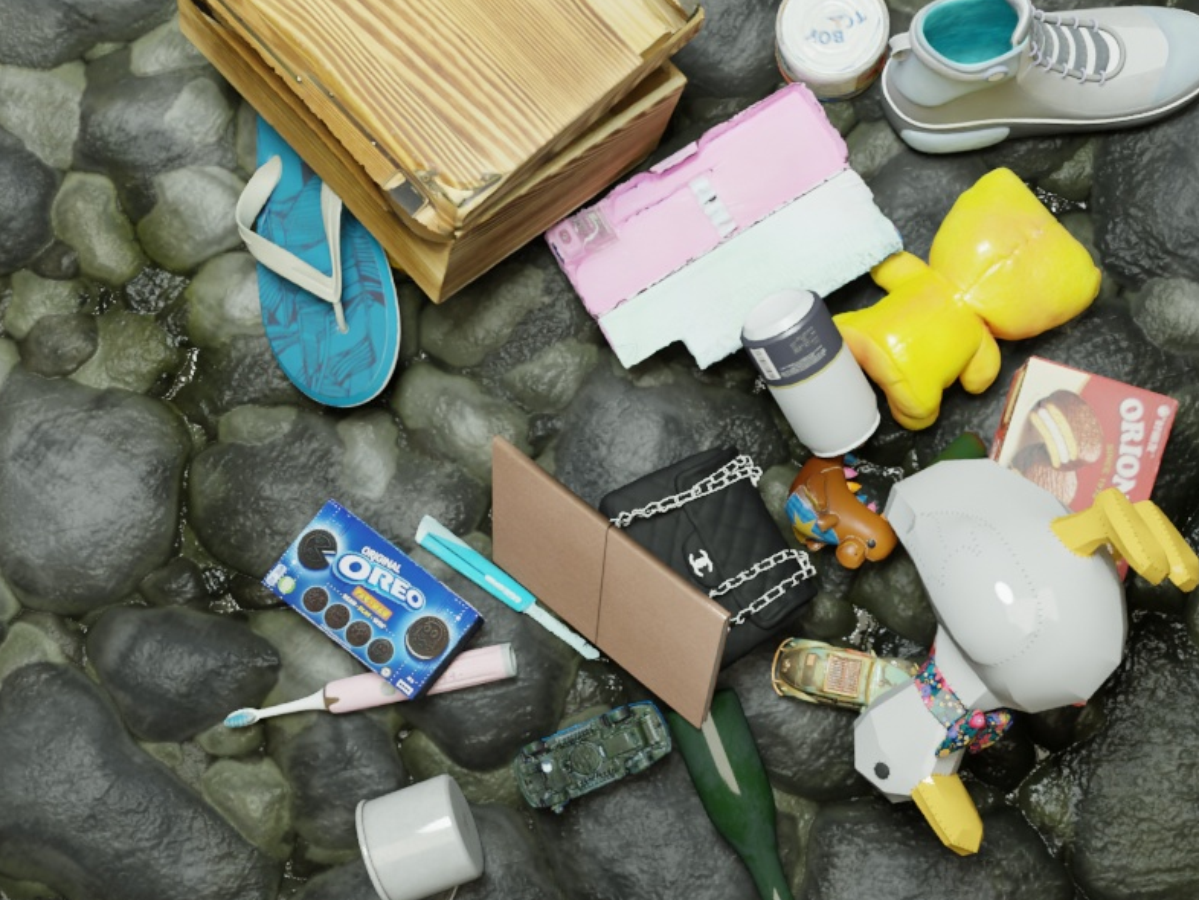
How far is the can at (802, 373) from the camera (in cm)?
101.1
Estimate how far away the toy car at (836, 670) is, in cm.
104.1
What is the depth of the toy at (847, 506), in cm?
104.5
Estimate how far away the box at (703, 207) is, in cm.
104.8
